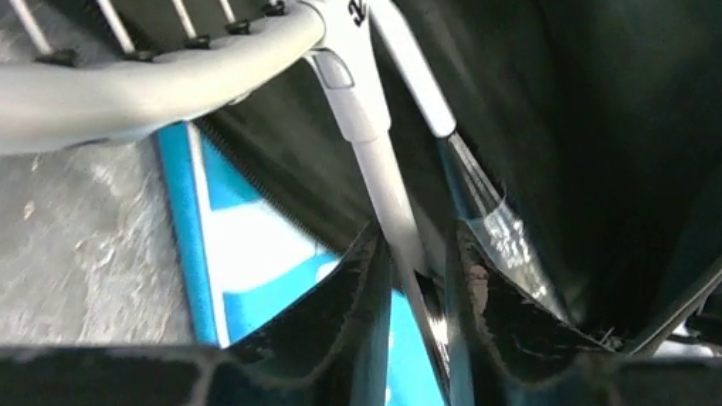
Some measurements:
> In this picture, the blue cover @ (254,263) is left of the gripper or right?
left
